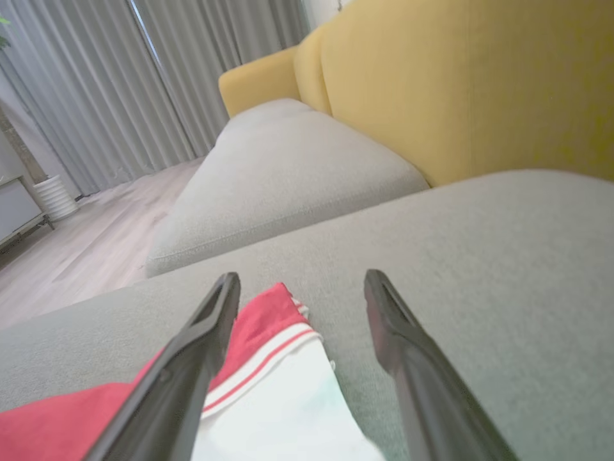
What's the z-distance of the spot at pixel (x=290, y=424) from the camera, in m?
about 0.149 m
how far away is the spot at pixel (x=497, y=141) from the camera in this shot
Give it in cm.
about 47.3 cm
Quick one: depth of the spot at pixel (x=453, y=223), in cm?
about 30.4 cm
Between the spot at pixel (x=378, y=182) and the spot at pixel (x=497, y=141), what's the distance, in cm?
about 18.2 cm
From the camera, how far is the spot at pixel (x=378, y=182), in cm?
about 55.8 cm
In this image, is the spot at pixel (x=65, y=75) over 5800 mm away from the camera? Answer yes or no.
no
